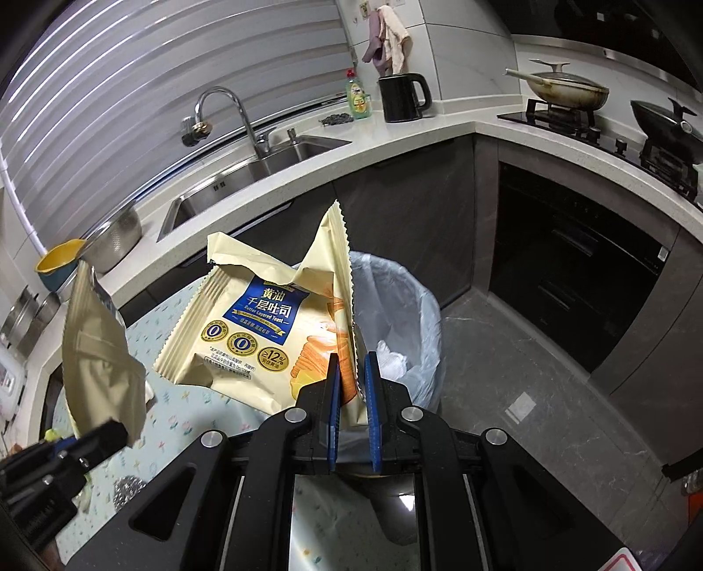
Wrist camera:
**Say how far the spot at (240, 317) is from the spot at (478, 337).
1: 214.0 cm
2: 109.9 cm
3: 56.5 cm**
2

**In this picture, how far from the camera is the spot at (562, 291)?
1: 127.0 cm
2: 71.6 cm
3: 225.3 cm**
2

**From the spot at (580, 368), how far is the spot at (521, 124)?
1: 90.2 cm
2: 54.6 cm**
1

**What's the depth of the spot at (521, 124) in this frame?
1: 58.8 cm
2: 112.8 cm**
1

